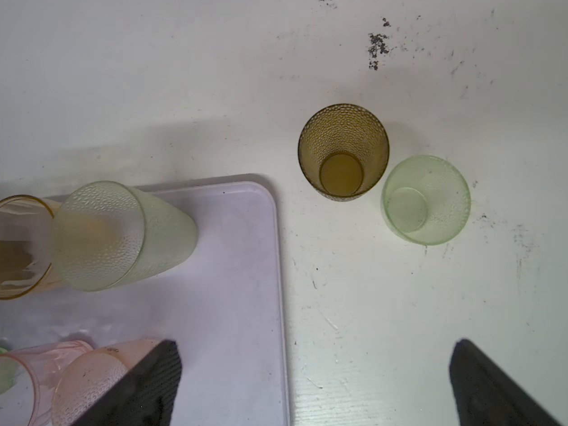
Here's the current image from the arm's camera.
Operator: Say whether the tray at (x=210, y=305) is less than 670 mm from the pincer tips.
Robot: yes
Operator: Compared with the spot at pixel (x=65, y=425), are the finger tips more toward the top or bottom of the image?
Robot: The finger tips are closer to the top edge than the spot at pixel (x=65, y=425).
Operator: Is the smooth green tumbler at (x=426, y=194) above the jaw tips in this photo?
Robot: Yes.
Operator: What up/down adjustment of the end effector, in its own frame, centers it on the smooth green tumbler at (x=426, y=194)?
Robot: For the arm to point straight at the smooth green tumbler at (x=426, y=194), its up/down shift in the gripper frame is 74 mm down.
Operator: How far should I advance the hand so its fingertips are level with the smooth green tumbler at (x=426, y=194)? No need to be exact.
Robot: The smooth green tumbler at (x=426, y=194) lies ahead of the gripper tips, along the gripper axis, by 227 mm.
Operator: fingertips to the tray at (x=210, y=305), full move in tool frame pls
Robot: The TCP reaches the tray at (x=210, y=305) after a tool-frame translation of 110 mm to the left, 172 mm down and 176 mm forward.
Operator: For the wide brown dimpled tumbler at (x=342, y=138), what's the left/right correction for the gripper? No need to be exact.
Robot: The TCP must translate sideways to align with the wide brown dimpled tumbler at (x=342, y=138), by 32 mm to the right.
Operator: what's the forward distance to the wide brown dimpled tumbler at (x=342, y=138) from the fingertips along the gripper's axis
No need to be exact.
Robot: The approach depth from the fingertips to the wide brown dimpled tumbler at (x=342, y=138) is about 242 mm.
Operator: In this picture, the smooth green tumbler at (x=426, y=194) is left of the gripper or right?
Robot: For alignment with the smooth green tumbler at (x=426, y=194), the direction of travel is right.
